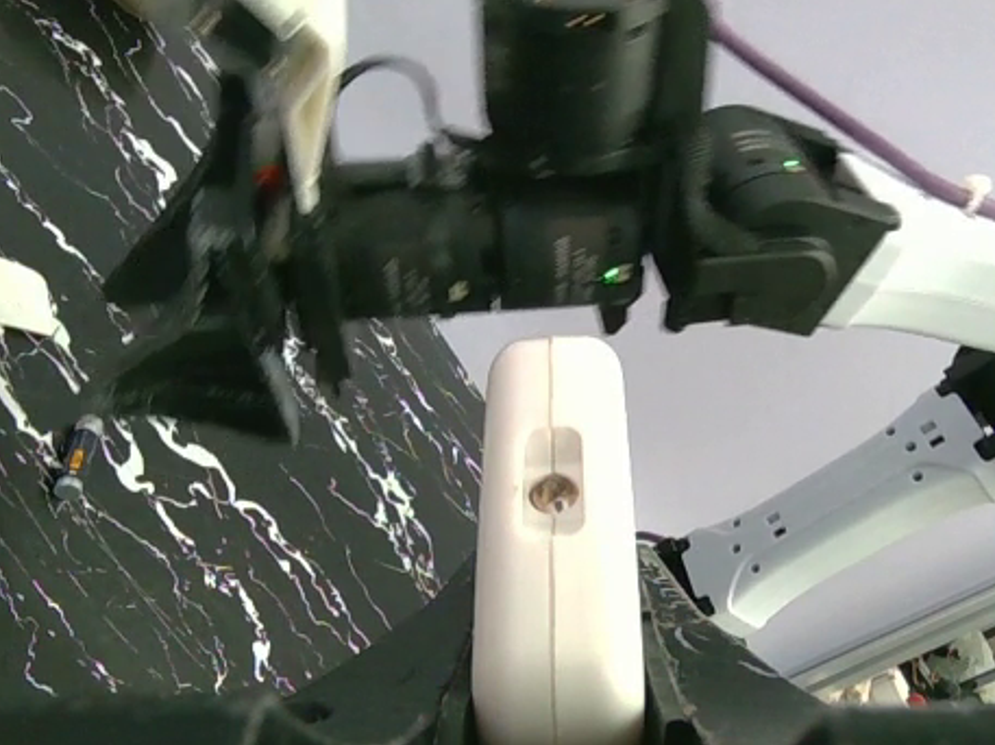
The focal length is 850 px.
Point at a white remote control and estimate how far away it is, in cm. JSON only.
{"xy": [558, 619], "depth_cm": 8.1}
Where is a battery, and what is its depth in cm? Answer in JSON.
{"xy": [83, 441], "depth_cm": 36.5}
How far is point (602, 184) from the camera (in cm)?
29.2
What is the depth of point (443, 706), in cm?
7.8
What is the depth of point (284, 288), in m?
0.27
